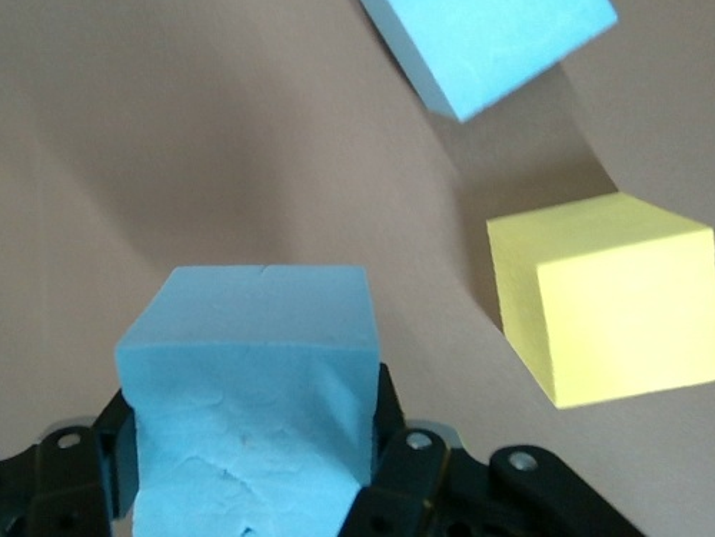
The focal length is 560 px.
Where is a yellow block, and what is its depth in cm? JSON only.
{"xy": [608, 278], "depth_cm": 19.7}
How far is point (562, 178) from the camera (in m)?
0.250
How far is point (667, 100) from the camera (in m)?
0.241
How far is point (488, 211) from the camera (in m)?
0.255
